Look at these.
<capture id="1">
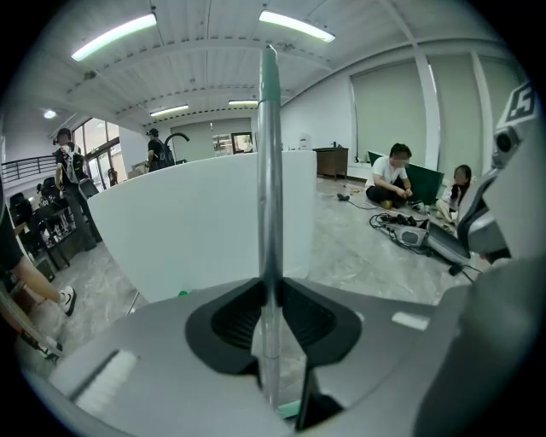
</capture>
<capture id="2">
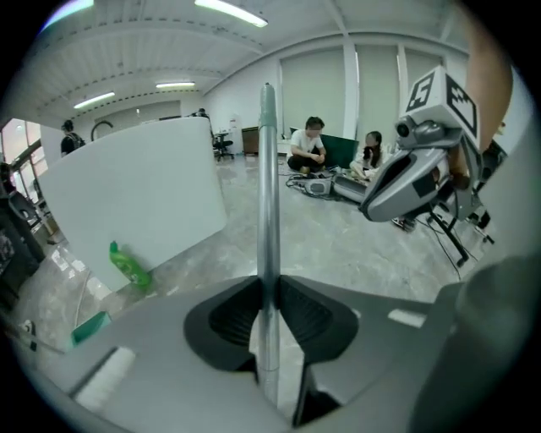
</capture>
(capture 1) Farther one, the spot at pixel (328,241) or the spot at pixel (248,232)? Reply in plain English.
The spot at pixel (328,241), it's more distant.
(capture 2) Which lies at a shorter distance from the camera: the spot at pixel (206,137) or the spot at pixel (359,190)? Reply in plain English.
Closer: the spot at pixel (206,137)
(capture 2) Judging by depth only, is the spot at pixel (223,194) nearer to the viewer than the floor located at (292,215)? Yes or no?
no
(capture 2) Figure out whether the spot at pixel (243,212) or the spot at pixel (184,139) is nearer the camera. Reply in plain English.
That would be the spot at pixel (184,139).
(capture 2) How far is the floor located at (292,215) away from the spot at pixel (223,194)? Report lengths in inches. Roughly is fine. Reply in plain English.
Looks like 27 inches.
